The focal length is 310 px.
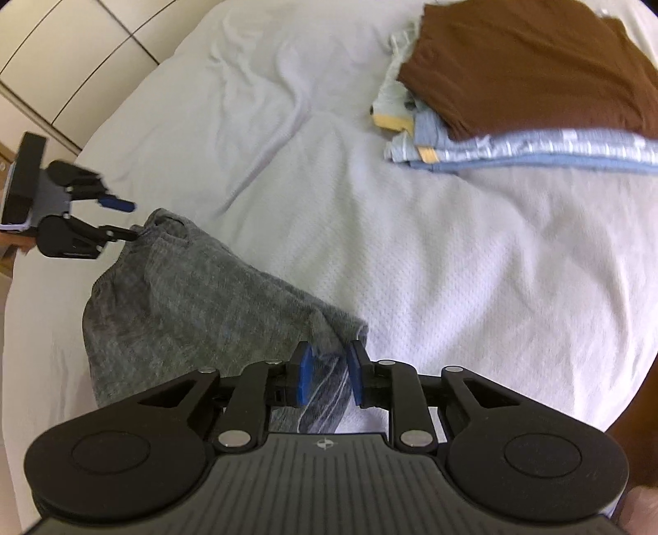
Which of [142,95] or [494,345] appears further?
[142,95]

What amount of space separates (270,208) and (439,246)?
0.141 m

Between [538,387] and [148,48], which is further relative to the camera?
[148,48]

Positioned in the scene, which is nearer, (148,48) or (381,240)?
(381,240)

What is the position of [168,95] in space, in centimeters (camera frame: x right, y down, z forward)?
(-35.9, -40.7, 50.8)

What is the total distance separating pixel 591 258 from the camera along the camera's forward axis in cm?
13.1

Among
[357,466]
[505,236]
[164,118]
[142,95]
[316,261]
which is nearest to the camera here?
[357,466]

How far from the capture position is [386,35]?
271 mm

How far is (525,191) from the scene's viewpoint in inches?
6.37

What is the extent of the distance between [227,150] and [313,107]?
4.70 inches

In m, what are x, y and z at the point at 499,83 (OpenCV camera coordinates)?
(0.116, -0.139, 0.158)

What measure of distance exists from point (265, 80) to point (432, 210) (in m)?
0.329

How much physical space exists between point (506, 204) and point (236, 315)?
0.602ft

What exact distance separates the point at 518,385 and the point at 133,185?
0.554m

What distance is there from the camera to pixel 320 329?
0.497 ft

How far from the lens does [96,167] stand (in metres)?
0.556

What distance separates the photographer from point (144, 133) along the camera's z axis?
0.479 m

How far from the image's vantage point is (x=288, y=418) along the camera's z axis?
145 millimetres

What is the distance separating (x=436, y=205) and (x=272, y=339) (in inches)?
5.11

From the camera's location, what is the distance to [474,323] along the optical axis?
0.151 m

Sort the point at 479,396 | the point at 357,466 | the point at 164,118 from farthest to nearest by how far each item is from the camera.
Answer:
the point at 164,118
the point at 479,396
the point at 357,466

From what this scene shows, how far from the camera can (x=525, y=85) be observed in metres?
0.147

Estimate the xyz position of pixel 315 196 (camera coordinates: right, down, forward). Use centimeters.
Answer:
(-1.3, -6.5, 22.9)
